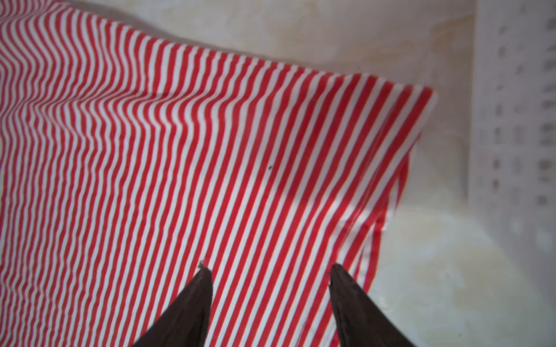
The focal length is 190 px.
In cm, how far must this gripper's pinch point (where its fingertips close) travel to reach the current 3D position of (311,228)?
5.6

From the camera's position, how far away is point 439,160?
0.397 feet

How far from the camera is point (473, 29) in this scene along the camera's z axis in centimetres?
11.1

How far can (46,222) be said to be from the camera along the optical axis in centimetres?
20.3

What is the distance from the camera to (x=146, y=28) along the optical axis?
0.517 feet

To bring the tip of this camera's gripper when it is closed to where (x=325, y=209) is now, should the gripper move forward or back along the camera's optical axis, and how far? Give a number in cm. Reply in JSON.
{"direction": "forward", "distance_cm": 4.4}

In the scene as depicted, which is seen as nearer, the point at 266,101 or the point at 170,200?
the point at 266,101

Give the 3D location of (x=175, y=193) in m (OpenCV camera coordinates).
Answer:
(-0.082, 0.020, 0.165)

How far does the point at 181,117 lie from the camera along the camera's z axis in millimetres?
157

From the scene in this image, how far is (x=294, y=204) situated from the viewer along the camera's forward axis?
0.14 metres

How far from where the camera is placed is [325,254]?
0.464ft

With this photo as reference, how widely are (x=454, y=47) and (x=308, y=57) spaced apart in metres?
0.08

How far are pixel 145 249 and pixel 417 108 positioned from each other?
23.7cm

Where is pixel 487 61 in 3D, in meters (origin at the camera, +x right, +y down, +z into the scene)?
(0.123, -0.057, 0.111)

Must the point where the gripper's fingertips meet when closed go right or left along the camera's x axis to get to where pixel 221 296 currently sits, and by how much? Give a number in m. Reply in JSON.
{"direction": "left", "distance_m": 0.044}

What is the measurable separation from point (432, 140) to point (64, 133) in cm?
30.7

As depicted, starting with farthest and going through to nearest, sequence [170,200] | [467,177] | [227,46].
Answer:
[170,200] > [227,46] > [467,177]

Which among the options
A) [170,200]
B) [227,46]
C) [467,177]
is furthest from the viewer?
[170,200]

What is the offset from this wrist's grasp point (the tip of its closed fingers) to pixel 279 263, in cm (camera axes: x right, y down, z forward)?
(0.5, 1.8, 5.5)

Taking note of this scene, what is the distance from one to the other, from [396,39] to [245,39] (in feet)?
0.33

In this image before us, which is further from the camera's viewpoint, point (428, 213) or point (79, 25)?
point (79, 25)

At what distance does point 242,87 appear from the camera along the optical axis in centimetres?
14.4

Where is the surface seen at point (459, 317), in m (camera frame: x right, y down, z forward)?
(0.122, 0.090, 0.127)

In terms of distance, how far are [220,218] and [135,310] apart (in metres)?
0.13

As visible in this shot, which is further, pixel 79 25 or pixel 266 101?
pixel 79 25

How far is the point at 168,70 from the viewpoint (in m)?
0.16

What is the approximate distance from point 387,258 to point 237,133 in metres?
0.14
